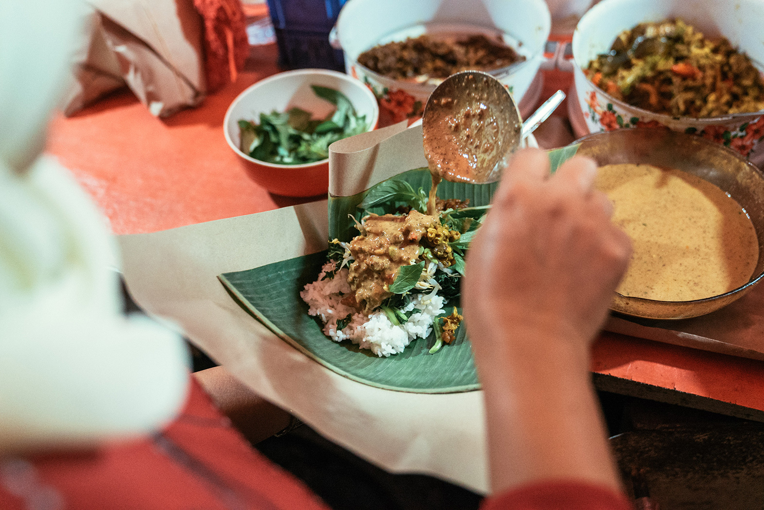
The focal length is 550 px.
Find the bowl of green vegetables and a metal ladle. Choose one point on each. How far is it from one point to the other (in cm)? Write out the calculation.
Bowl of green vegetables: pixel (296, 127), depth ≈ 58.0 cm
Metal ladle: pixel (475, 126), depth ≈ 43.3 cm
Offset in the image plane ≈ 16.6 cm
Depth offset = 58.0 - 43.3 = 14.7 cm
Distance = √(offset in the image plane² + depth offset²) = √(16.6² + 14.7²) = 22.2 cm
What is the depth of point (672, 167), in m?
0.516
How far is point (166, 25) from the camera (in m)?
0.576
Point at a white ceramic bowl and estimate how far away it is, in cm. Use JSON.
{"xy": [284, 101], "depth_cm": 59.2}
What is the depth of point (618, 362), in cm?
43.3
